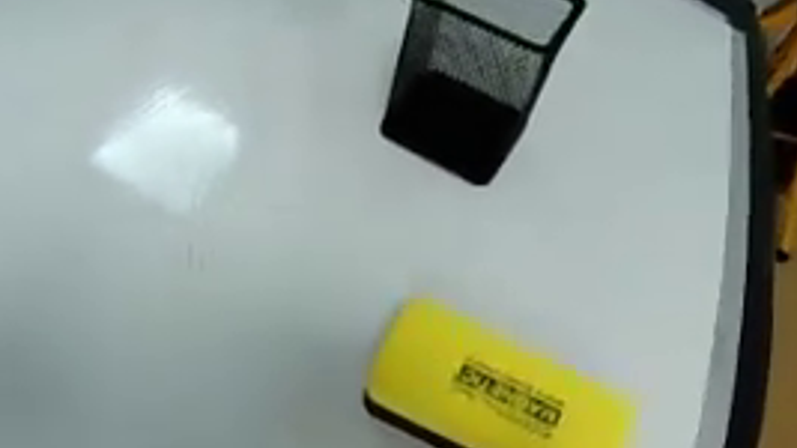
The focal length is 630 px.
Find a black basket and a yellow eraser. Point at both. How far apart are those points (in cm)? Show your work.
Black basket: pixel (464, 76), depth ≈ 30.2 cm
Yellow eraser: pixel (458, 383), depth ≈ 24.7 cm
Difference in the image plane ≈ 14.3 cm
Depth difference = 30.2 - 24.7 = 5.5 cm
Total distance = √(difference in the image plane² + depth difference²) = √(14.3² + 5.5²) = 15.3 cm
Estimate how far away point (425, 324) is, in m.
0.261
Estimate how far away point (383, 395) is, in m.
0.243
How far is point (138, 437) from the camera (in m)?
0.239
